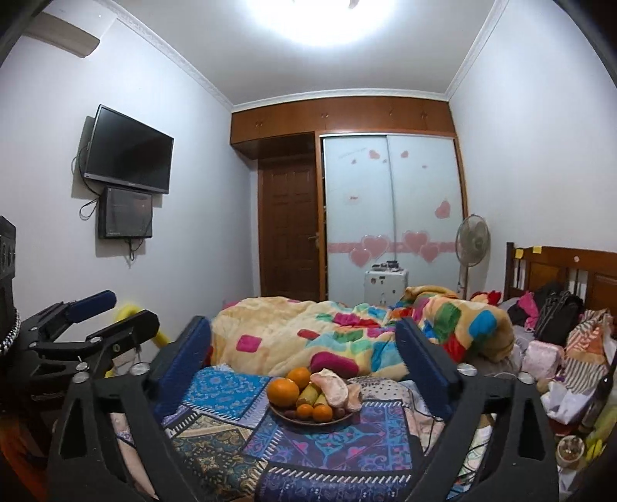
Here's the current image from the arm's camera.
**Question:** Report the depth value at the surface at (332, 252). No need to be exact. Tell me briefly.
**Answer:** Estimated at 237cm.

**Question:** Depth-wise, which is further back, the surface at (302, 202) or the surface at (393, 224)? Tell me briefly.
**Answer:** Farther: the surface at (302, 202)

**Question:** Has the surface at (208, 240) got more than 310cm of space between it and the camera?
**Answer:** Nope

